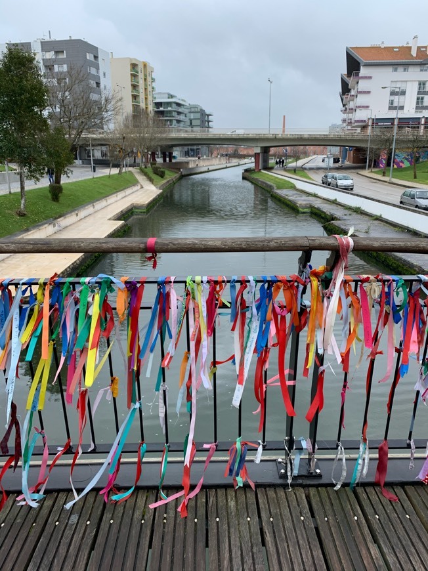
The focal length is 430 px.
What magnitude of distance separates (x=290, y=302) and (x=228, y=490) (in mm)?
1116

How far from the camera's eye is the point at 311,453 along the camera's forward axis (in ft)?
8.07

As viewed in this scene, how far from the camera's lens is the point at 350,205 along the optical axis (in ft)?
74.4

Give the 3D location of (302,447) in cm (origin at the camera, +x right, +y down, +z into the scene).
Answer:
(52, 94, 247)

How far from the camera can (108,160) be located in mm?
58219

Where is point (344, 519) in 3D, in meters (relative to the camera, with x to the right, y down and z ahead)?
(0.67, 1.21, 2.20)

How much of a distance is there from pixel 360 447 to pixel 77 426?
428 cm

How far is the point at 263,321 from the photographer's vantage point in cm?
225

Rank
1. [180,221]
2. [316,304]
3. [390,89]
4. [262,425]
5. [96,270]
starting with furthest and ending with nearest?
[390,89] > [180,221] > [96,270] > [262,425] > [316,304]

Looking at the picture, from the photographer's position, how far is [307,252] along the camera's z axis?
2.17 m

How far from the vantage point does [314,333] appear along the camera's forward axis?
220 cm

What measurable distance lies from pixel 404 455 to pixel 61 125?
25414 millimetres

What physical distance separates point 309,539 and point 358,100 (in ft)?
232

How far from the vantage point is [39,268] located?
35.6 ft

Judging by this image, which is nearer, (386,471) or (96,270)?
(386,471)

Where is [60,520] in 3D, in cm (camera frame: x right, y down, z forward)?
(-79, 121, 219)

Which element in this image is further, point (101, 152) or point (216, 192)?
point (101, 152)

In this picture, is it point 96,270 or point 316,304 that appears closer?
point 316,304

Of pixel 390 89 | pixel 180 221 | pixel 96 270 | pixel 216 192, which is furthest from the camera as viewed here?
pixel 390 89

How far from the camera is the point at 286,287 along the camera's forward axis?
214 cm

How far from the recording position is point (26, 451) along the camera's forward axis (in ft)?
7.61

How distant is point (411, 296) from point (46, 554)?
219 centimetres

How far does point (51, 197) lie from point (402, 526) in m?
20.5
